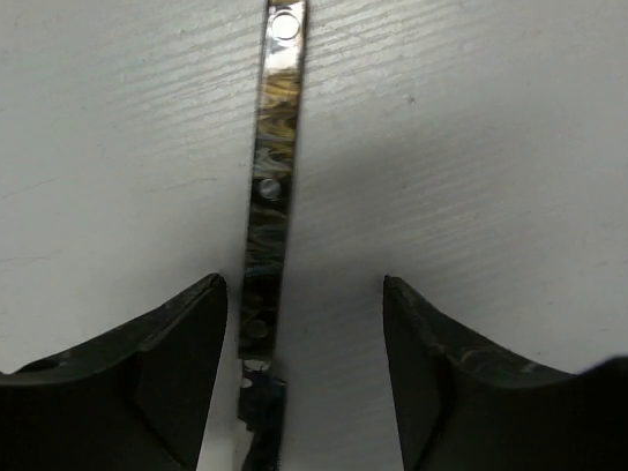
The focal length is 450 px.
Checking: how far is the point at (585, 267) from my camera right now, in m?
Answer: 0.148 m
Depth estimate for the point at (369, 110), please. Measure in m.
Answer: 0.138 m
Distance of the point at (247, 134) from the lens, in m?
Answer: 0.140 m
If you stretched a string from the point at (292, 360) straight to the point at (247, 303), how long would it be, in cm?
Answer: 2.8 cm
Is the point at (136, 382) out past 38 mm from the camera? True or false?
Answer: true
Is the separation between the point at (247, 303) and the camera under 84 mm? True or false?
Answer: false
